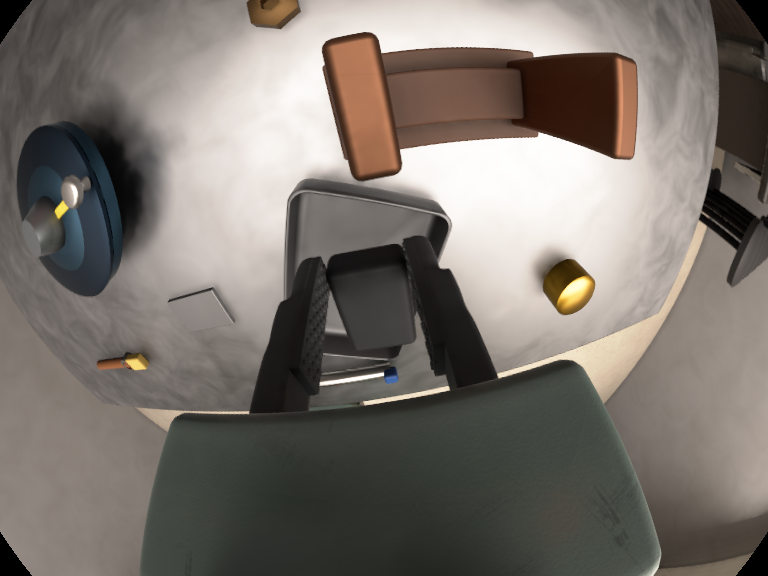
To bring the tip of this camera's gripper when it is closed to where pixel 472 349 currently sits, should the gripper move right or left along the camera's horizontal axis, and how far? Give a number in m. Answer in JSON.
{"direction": "right", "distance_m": 0.031}

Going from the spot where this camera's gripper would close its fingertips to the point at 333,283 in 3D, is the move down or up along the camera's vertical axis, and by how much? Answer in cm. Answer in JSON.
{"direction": "down", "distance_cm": 1.8}

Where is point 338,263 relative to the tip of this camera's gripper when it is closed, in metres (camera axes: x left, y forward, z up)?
(0.010, -0.015, -0.010)

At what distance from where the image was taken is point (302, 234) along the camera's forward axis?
0.184m

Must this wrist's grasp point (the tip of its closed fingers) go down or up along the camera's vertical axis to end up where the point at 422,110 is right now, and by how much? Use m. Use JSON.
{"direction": "up", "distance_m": 0.062}

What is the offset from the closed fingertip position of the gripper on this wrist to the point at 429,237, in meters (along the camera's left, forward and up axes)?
(-0.042, 0.059, 0.016)

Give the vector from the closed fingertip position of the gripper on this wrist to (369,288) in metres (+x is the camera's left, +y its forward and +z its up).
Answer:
(-0.003, -0.014, -0.021)

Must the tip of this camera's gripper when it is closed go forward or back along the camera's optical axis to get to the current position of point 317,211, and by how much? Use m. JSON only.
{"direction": "forward", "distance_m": 0.042}

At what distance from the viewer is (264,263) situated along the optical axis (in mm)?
198

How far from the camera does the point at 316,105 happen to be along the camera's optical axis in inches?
5.28

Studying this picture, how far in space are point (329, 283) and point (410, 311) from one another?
0.041m

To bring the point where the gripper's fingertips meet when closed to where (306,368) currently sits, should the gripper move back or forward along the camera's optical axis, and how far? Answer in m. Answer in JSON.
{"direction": "back", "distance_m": 0.059}

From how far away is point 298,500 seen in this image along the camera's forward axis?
0.098 ft

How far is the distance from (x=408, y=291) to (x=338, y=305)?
1.28 inches

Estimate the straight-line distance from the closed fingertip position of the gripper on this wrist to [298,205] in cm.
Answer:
6.7

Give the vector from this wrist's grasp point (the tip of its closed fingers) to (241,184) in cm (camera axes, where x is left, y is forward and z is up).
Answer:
(8.6, 2.5, 4.9)

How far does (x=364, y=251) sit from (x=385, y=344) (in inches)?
2.02

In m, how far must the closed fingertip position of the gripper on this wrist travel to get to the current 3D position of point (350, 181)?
0.060

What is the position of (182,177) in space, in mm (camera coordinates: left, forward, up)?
(142, 146, 78)

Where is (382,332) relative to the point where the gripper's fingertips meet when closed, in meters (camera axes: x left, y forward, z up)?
(-0.009, 0.004, -0.043)
